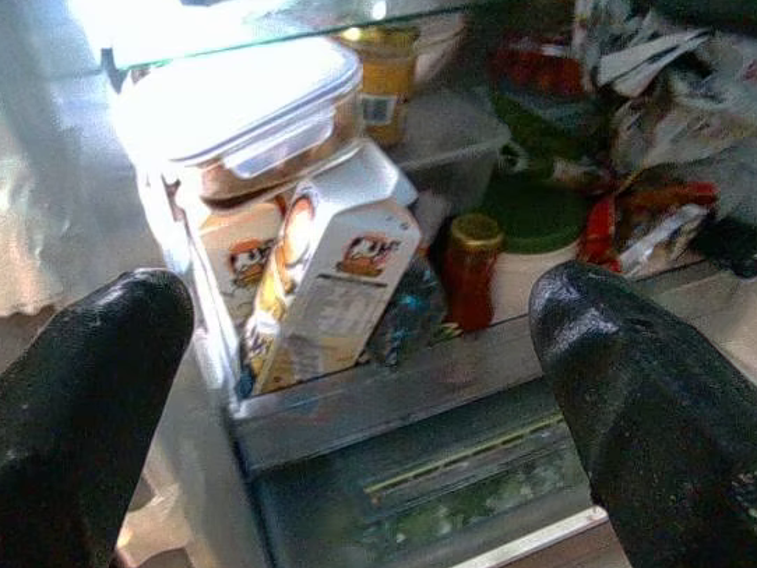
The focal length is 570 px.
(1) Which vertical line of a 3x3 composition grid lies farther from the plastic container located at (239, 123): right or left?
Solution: right
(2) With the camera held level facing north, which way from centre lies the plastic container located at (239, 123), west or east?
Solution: west
